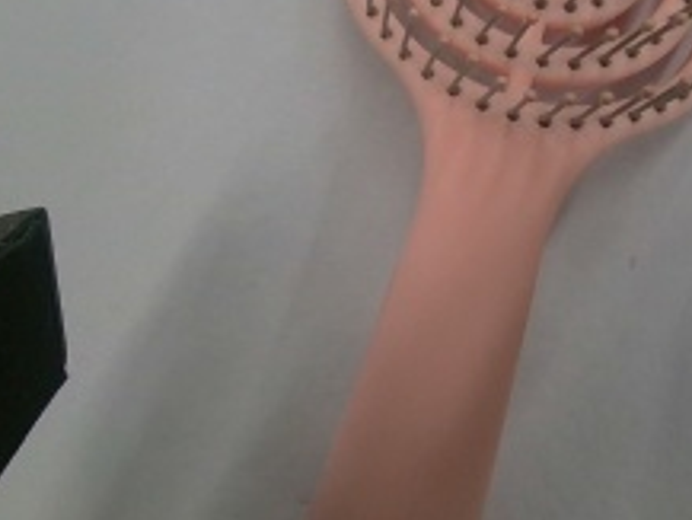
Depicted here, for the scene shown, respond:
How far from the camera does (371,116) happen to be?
0.130 m

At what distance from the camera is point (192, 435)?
0.134m

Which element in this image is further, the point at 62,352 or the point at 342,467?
the point at 342,467

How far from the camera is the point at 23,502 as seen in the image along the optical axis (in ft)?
0.448

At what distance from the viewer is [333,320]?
0.433 ft

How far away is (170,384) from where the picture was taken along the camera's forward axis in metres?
0.134

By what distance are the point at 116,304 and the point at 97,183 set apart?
0.079ft

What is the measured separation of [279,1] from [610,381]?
95 millimetres

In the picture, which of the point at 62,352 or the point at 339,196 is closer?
the point at 62,352

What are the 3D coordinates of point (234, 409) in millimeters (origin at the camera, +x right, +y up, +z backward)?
(-21, -28, -134)

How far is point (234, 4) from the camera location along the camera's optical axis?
0.131 m

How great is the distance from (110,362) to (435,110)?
3.07 inches

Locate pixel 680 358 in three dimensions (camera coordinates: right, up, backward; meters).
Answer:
(0.061, -0.018, -0.129)

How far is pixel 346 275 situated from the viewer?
131mm

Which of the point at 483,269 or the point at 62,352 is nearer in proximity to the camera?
the point at 62,352

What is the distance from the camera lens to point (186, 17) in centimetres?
13.2

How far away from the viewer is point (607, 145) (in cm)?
11.2

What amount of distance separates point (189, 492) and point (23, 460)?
0.110ft

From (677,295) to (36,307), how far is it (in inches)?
4.25

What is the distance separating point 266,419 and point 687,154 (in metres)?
0.092

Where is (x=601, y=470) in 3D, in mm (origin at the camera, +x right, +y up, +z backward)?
(47, -38, -130)
